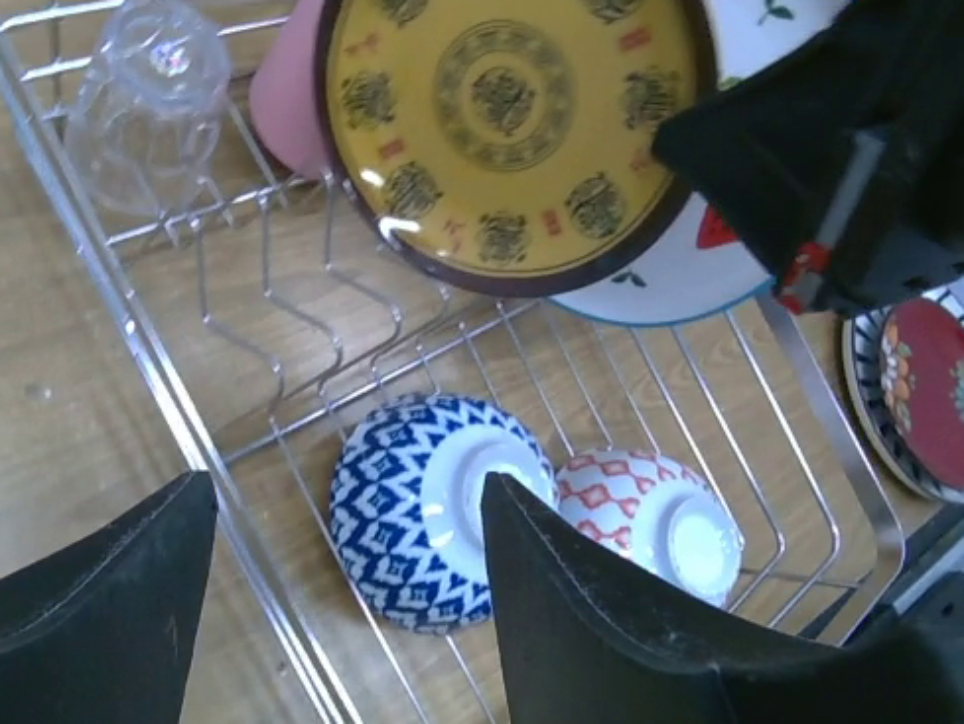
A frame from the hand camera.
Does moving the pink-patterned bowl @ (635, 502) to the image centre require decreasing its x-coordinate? Yes.
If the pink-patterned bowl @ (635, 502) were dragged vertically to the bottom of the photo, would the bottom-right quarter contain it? Yes.
